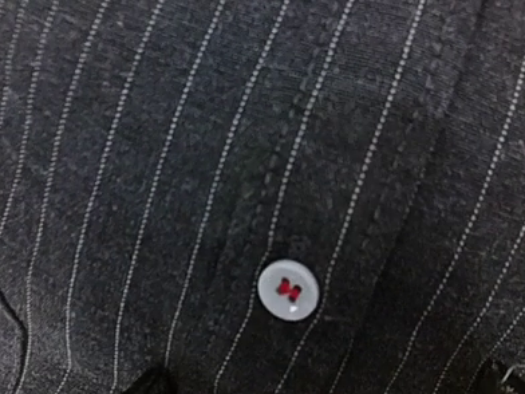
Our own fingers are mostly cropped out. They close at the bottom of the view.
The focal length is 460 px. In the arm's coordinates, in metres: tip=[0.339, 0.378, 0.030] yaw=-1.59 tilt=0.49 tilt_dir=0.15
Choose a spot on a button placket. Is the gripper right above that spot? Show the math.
Button placket: at (331, 146)
Where the gripper would land: (324, 392)
Error right in the picture ~ 0.003 m
Error up in the picture ~ 0.054 m
Picture right, in the arm's axes = (cos(yaw), sin(yaw)) = (cos(-1.59), sin(-1.59)) = (-0.019, -1.000)
Picture up, in the arm's axes = (-sin(yaw), cos(yaw)) = (1.000, -0.019)
Move = error right * picture right + error up * picture up = 0.003 * (-0.019, -1.000) + 0.054 * (1.000, -0.019) = (0.054, -0.004) m
Goal = tip + move = (0.339, 0.378) + (0.054, -0.004) = (0.393, 0.374) m
Length of the move = sqrt(0.054**2 + (-0.004)**2) = 0.054 m
Lined up (within 0.02 m)? 0.054 >= 0.02, so no
